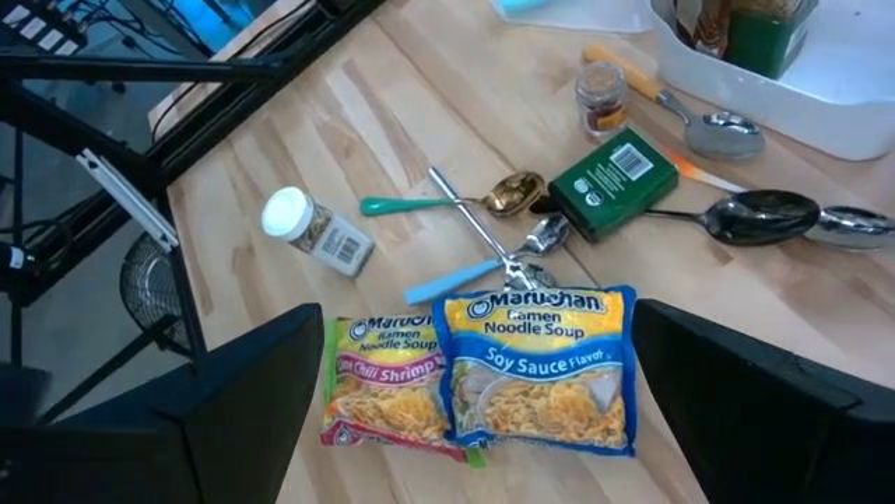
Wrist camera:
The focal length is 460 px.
How far does the small box at pixel [617, 178] sit from the gripper fingertips? (in inches) No need to be exact. Return JSON. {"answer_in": 11}
Does the spice jar at pixel [315, 230] lie left or right of the jaws? Return JSON. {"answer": "left"}
Ignoring left-right and up-down, how far ahead of the fingers along the gripper's axis is the spice jar at pixel [315, 230]? (in inches) No need to be exact. Return JSON. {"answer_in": 11}
